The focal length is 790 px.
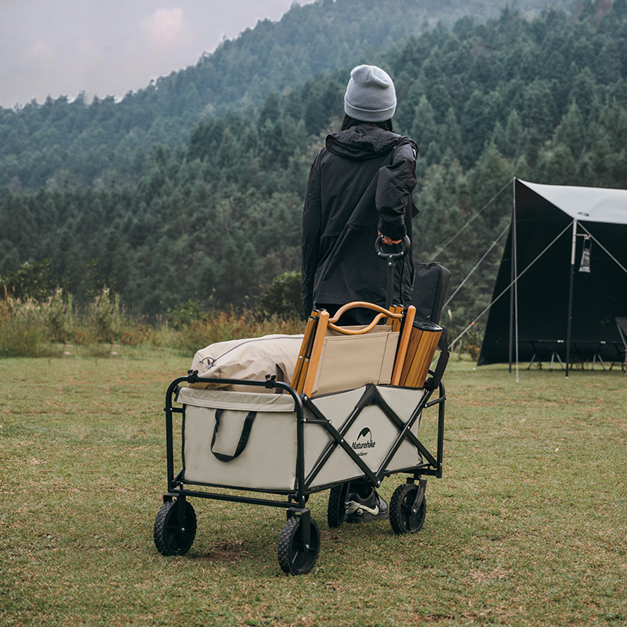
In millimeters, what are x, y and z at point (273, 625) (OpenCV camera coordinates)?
(-103, 795, 2012)

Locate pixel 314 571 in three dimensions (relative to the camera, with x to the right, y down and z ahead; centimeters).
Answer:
(0, 80, 244)

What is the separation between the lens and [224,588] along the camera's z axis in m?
2.27

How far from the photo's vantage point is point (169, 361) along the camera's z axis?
10234 millimetres

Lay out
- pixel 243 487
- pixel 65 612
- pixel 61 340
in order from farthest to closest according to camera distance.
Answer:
1. pixel 61 340
2. pixel 243 487
3. pixel 65 612

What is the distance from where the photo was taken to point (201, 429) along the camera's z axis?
2557 millimetres

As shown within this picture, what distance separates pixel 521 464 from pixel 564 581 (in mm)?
1870

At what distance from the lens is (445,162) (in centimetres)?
6669

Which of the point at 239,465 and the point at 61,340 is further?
the point at 61,340

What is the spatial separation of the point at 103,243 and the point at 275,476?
71855mm

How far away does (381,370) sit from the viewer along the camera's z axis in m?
2.80

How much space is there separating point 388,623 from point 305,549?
46 cm

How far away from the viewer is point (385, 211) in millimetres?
2736

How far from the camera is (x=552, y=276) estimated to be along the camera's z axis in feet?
34.7

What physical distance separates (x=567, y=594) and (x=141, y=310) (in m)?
58.6

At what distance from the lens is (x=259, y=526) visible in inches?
119

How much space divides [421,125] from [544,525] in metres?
73.3

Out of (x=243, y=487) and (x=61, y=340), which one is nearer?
(x=243, y=487)

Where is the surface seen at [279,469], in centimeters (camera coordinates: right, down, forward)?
(-11, 48, 244)

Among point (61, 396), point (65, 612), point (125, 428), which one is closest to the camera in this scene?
point (65, 612)

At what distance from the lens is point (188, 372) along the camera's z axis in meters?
2.51

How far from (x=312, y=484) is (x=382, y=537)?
1.84ft
